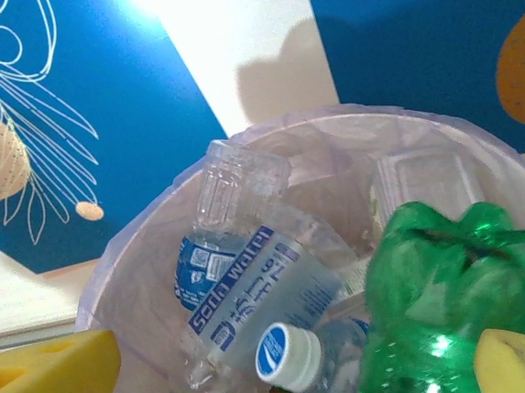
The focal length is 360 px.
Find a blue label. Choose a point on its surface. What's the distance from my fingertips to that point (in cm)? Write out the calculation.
Where the fingertips would meet: at (296, 348), depth ≈ 9.4 cm
Blue label: at (271, 350), depth ≈ 18.3 cm
Forward = object depth − fingertip depth = 18.3 − 9.4 = 8.9 cm
Right of the fingertips ≈ -1.1 cm
Down from the fingertips ≈ 3.3 cm
Distance = √(forward² + right² + down²) = √(8.9² + (-1.1)² + 3.3²) = 9.6 cm
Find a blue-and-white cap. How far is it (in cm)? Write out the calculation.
Position in the image: (288, 356)
Edges: (258, 346), (320, 368)
Apparent size = √((320 − 258)² + (368 − 346)²) = 66 px
True size ≈ 3.4 cm
Distance = focal length × true size ÷ apparent size = 360 × 3.4 ÷ 66 = 18.5 cm
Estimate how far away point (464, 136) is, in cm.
20.5
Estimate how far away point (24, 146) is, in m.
0.40
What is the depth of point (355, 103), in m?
0.36
